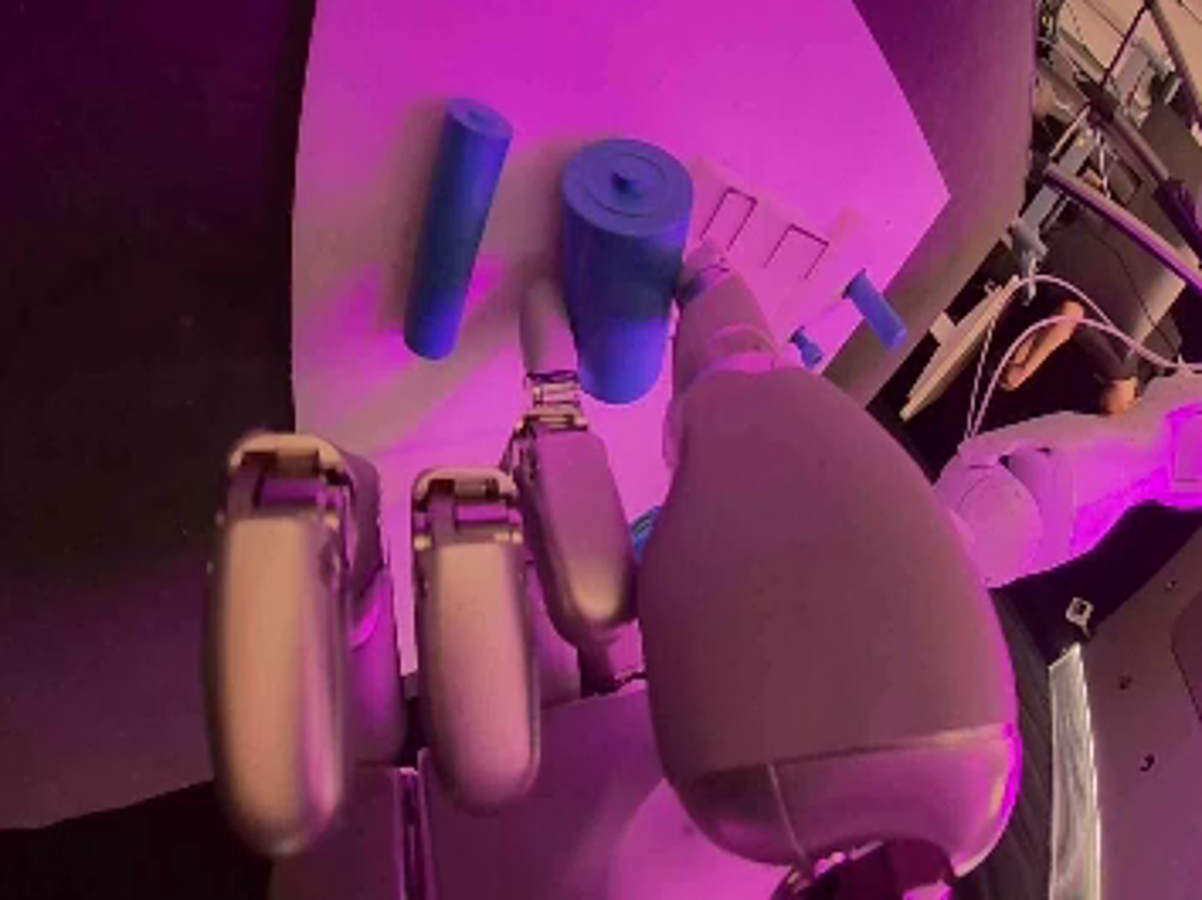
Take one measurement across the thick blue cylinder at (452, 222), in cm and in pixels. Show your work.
Real size ~ 4.8 cm
Edges: (420, 356), (482, 105)
Apparent size = sqrt((482 - 420)**2 + (356 - 105)**2) = 259 px
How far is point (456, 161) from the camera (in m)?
0.077
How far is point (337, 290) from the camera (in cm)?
9.0
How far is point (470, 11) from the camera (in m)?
0.070
